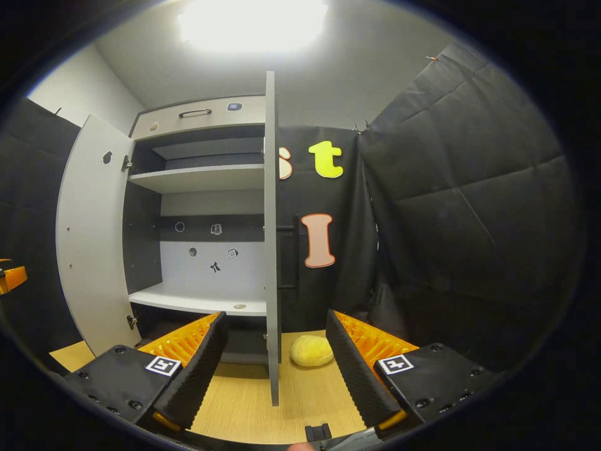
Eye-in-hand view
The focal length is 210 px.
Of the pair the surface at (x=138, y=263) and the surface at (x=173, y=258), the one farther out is the surface at (x=173, y=258).
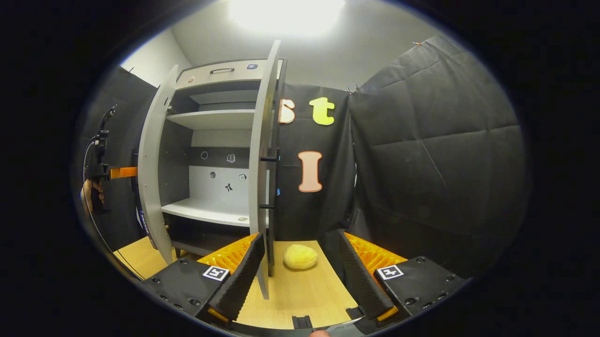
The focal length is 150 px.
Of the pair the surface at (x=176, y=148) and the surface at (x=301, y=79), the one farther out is the surface at (x=301, y=79).
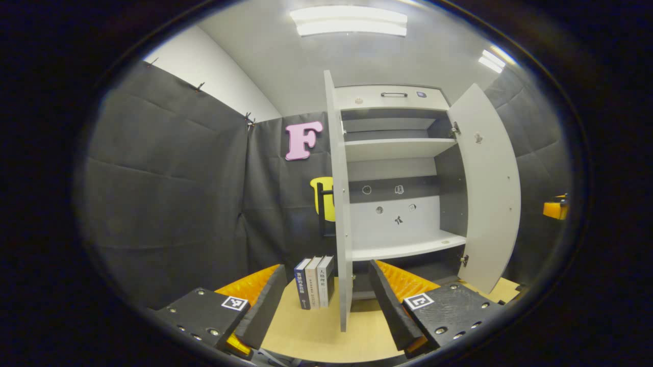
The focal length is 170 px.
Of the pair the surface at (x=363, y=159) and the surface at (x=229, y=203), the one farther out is the surface at (x=229, y=203).
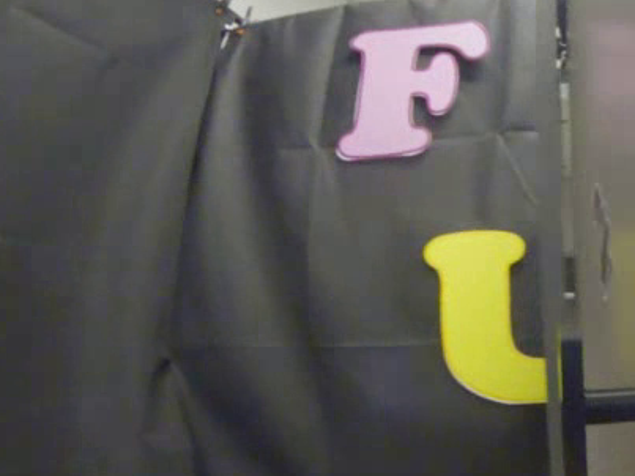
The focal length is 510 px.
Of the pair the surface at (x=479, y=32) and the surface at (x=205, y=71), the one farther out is the surface at (x=205, y=71).
